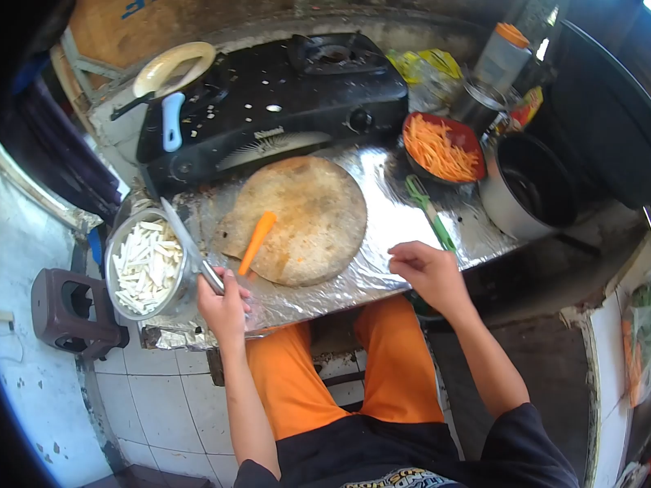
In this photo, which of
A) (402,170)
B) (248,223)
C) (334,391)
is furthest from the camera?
(334,391)

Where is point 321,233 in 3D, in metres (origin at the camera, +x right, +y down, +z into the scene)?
(-0.007, -0.017, 0.413)

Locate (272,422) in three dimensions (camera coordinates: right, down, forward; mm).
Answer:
(-107, 316, 357)

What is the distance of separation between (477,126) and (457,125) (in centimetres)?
12.7

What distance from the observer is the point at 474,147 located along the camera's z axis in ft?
1.431

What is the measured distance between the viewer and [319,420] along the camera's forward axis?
14.62 inches

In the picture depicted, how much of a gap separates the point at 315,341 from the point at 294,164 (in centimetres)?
69.3

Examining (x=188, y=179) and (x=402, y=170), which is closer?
(x=188, y=179)

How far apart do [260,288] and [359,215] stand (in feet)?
0.681

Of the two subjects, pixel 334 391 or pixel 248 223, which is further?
pixel 334 391

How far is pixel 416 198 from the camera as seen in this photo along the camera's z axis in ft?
1.491

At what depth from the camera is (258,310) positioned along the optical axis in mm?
399

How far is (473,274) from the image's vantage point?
1041 mm

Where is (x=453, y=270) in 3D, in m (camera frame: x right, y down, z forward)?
(0.166, 0.035, 0.293)

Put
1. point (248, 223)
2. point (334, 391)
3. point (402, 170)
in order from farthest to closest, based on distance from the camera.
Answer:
point (334, 391)
point (402, 170)
point (248, 223)

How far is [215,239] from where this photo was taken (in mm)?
424

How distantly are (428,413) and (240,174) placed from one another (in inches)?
23.04

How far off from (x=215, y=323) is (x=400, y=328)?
1.095ft

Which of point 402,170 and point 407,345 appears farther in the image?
point 402,170

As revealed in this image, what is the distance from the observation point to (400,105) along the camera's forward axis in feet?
1.445

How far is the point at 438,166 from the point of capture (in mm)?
420

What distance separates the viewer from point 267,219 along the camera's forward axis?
0.411 meters

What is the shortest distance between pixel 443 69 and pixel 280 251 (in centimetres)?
75.5
